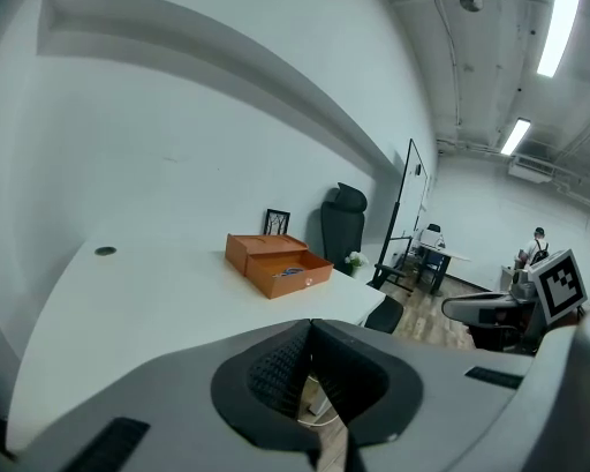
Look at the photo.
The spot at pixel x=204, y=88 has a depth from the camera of 0.51m.
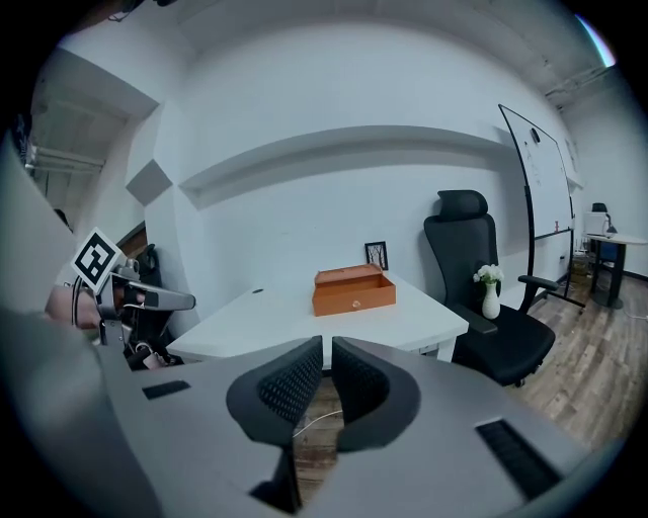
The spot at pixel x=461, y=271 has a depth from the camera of 0.70m.
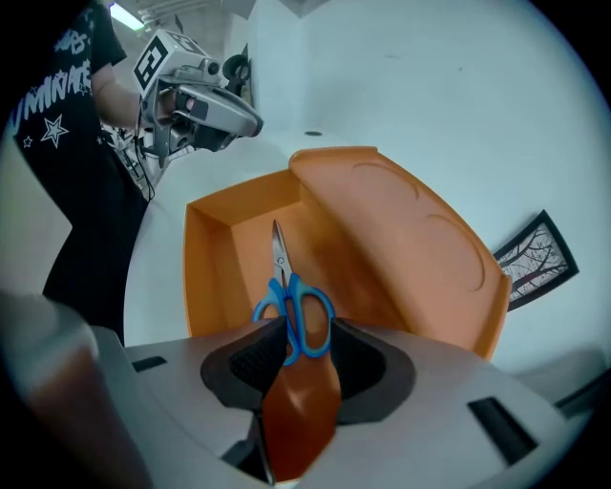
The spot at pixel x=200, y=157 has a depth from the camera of 0.35m.
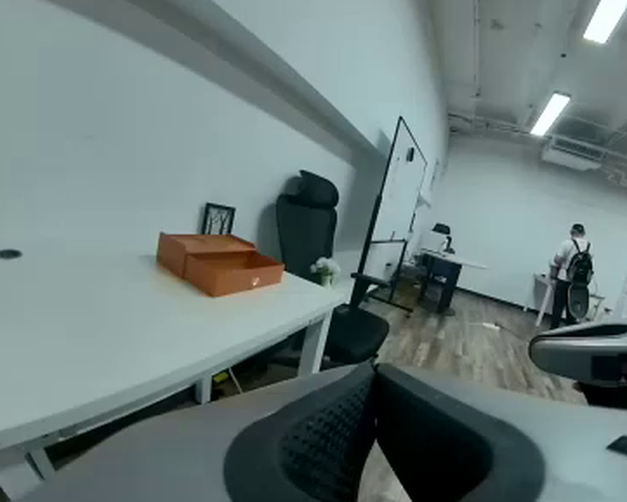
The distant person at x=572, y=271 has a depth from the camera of 2.75m.
